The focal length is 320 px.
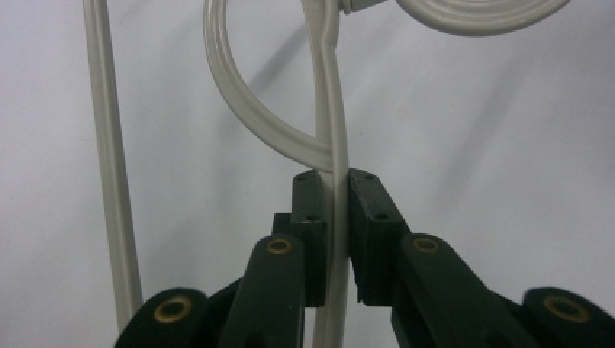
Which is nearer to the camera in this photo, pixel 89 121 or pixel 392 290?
pixel 392 290

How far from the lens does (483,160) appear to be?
0.179 metres

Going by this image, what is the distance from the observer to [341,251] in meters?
0.088

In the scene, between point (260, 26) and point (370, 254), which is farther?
point (260, 26)

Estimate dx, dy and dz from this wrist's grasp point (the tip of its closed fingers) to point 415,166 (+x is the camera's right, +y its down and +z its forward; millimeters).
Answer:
(51, -12, 62)

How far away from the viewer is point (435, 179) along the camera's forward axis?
0.174 meters

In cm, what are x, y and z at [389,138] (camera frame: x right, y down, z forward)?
(4.7, -2.0, 18.0)

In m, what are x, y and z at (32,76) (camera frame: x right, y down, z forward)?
(-0.159, -0.057, 0.181)

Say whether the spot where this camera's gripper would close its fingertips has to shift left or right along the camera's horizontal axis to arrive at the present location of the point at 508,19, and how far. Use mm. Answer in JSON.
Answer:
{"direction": "right", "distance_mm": 51}

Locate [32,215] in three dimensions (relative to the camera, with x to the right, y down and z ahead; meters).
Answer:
(-0.140, 0.021, 0.159)

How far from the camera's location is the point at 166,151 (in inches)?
6.76

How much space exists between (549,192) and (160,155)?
0.216 meters

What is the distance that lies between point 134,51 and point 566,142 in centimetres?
26.3

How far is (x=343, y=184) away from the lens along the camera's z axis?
0.298 feet

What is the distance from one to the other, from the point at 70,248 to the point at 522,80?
0.273 m

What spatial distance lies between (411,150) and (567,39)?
0.137 metres

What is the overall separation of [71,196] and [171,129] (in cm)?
6.1

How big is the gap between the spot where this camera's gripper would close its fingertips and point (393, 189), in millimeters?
69

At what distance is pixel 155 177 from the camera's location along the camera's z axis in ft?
0.549

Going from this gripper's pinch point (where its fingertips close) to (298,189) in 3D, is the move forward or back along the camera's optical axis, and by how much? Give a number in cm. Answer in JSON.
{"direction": "back", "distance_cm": 2.5}

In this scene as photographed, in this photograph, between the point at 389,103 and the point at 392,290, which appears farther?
the point at 389,103

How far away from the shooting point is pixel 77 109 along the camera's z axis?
176mm

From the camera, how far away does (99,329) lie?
0.145 meters

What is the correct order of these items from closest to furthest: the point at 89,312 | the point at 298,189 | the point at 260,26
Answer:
the point at 298,189 < the point at 89,312 < the point at 260,26

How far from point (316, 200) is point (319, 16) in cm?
6.1

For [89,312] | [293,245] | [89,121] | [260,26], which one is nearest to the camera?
[293,245]

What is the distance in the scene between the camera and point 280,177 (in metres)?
0.171
